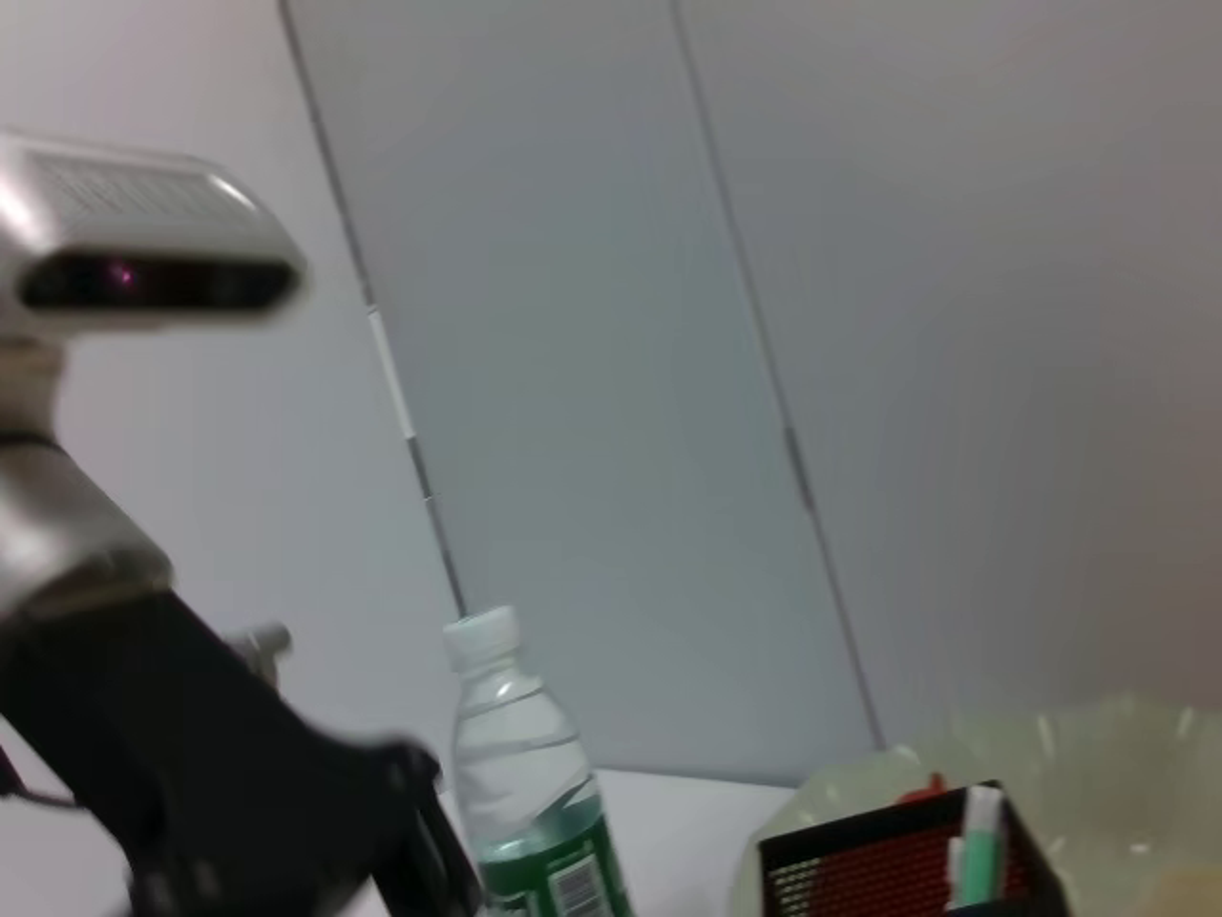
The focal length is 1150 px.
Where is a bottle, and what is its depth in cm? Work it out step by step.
Position in the image: (524, 778)
Edges: (455, 790), (584, 756)
Size in pixels = √((584 - 455)² + (790 - 756)²) = 133 px
True size ≈ 5.6 cm
Depth = focal length · true size / size in pixels = 1150 · 5.6 / 133 = 48.4 cm
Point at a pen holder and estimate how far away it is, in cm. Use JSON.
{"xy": [875, 864], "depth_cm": 33.7}
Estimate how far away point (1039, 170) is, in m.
0.487
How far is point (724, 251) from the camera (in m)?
0.632
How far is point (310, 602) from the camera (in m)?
0.887
